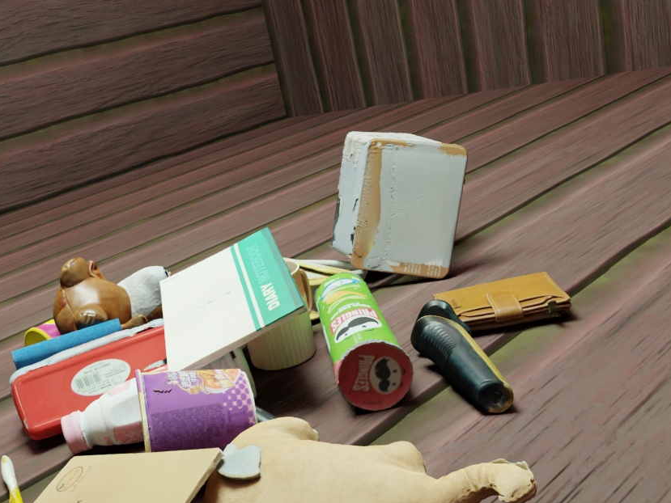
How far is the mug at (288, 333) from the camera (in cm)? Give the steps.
Edges: (299, 265), (255, 368)
Actual size across the line of sight ≈ 13.2 cm
Apparent size = √((299 − 255)² + (368 − 265)²) = 112 px
Focal length ≈ 740 px
Distance = focal length × actual size / apparent size = 740 × 13.2 / 112 = 87.2 cm
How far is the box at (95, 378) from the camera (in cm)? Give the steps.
Edges: (16, 411), (165, 351)
Actual size across the line of sight ≈ 18.7 cm
Apparent size = √((165 − 16)² + (411 − 351)²) = 161 px
Distance = focal length × actual size / apparent size = 740 × 18.7 / 161 = 86.0 cm
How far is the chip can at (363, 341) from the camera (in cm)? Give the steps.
Edges: (323, 282), (394, 406)
Actual size across the line of sight ≈ 15.4 cm
Apparent size = √((394 − 323)² + (406 − 282)²) = 143 px
Distance = focal length × actual size / apparent size = 740 × 15.4 / 143 = 79.7 cm
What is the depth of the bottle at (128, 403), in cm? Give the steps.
Edges: (60, 421), (253, 399)
Actual size across the line of sight ≈ 20.0 cm
Apparent size = √((253 − 60)² + (421 − 399)²) = 194 px
Distance = focal length × actual size / apparent size = 740 × 20.0 / 194 = 76.3 cm
